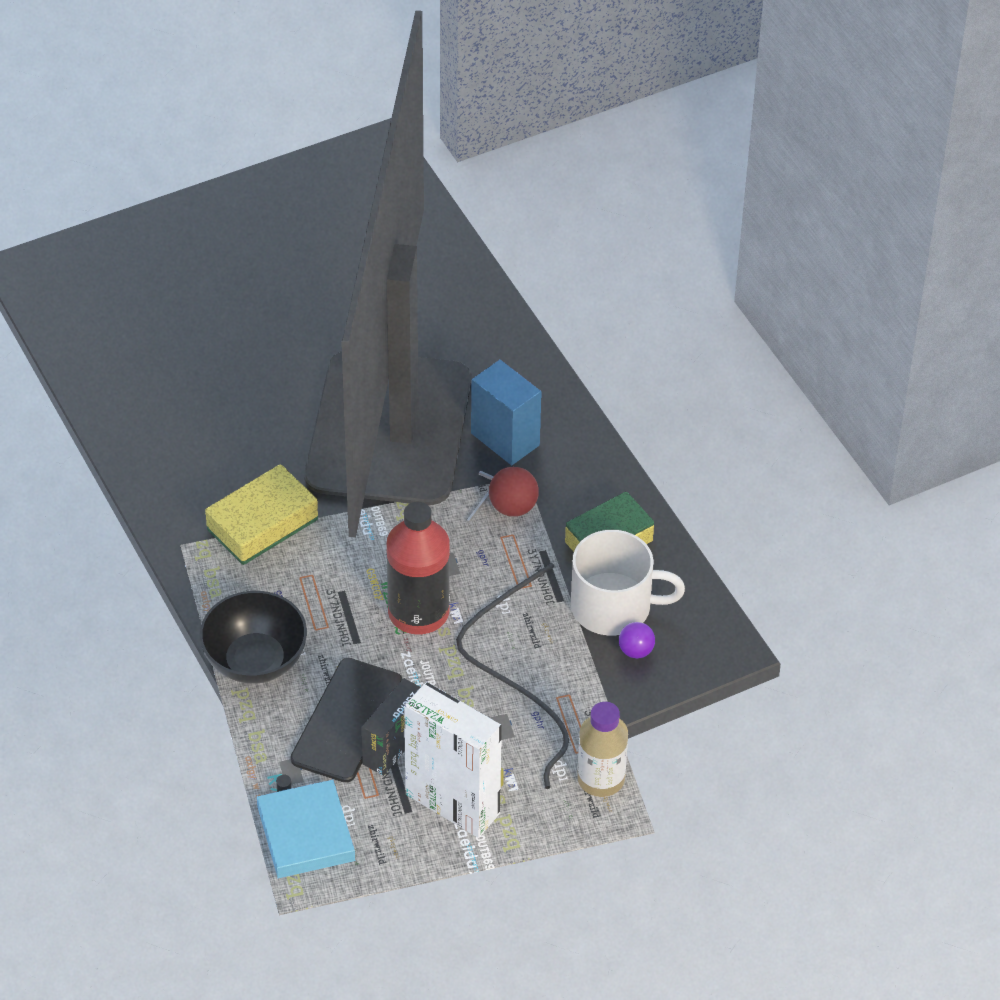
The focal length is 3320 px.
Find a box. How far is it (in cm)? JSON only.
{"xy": [387, 729], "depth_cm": 349.6}
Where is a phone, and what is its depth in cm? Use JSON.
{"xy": [343, 720], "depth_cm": 357.9}
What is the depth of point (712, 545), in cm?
489.7
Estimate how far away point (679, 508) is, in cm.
494.2
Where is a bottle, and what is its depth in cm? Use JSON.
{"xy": [418, 572], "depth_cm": 358.2}
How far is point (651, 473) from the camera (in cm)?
498.6
